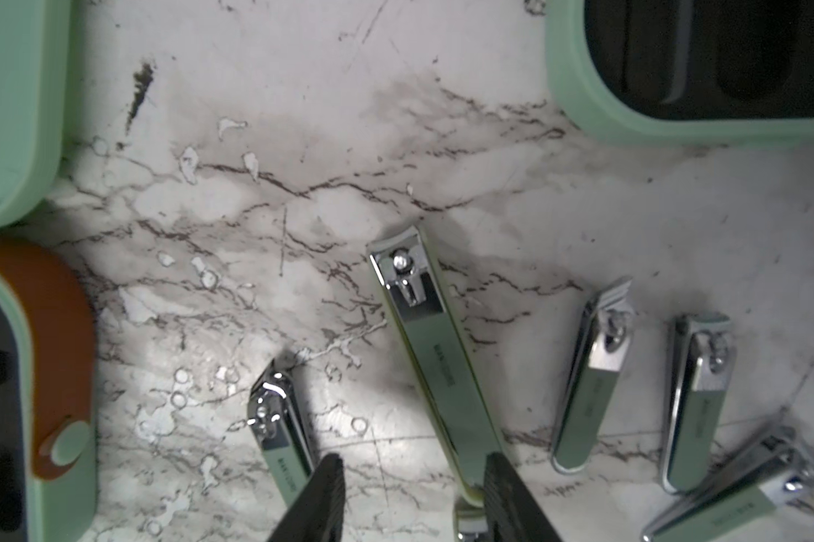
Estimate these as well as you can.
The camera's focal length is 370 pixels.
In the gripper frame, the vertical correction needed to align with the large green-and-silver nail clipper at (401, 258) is 4.3cm up.
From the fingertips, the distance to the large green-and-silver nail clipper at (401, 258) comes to 5.5cm.
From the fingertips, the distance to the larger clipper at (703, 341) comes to 8.6cm.
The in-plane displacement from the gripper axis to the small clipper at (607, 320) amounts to 5.3cm right and 2.9cm up.
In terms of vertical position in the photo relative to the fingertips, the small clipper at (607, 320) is further up.
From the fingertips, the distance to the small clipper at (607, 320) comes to 6.6cm.
